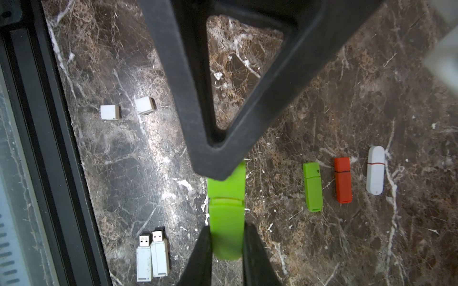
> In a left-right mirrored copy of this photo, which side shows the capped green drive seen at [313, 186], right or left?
left
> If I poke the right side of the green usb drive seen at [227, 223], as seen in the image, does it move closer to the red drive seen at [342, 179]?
no
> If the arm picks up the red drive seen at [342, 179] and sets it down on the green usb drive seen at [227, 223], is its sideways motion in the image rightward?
no
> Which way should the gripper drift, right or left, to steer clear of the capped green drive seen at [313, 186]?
left
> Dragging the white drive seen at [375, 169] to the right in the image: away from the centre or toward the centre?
away from the centre
